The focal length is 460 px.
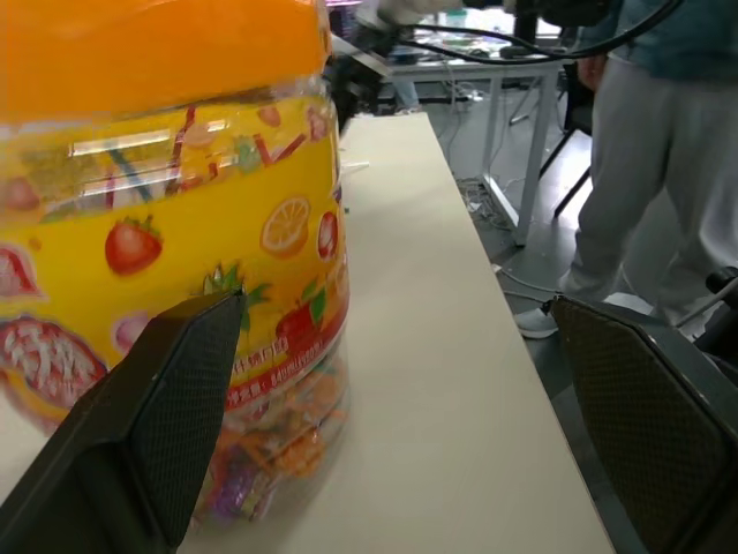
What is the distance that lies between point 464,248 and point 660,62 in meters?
0.750

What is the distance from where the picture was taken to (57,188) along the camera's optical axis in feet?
0.318

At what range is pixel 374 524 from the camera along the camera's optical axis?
0.191 metres

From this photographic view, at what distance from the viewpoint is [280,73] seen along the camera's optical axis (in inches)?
4.43

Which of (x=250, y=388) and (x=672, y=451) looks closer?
(x=672, y=451)

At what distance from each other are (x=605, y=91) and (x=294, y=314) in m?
1.019

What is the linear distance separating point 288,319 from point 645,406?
9.8 cm

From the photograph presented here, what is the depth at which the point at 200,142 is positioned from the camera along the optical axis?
0.346 feet

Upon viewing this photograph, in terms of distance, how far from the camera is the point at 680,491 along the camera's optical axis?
0.062m

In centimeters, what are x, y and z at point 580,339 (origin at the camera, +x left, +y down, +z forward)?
(-4.3, 1.2, 9.1)

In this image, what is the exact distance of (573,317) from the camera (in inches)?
3.71

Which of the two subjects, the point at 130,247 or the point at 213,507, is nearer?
the point at 130,247

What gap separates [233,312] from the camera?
92mm

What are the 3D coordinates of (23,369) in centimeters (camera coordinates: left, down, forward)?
(9.0, 2.4, 11.8)

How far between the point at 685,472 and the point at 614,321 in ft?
0.085

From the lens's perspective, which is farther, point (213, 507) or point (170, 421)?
point (213, 507)

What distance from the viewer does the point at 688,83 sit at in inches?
32.97

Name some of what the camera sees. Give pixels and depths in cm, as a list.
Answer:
- person (646,150): 91.2 cm
- label (174,264): 11.0 cm
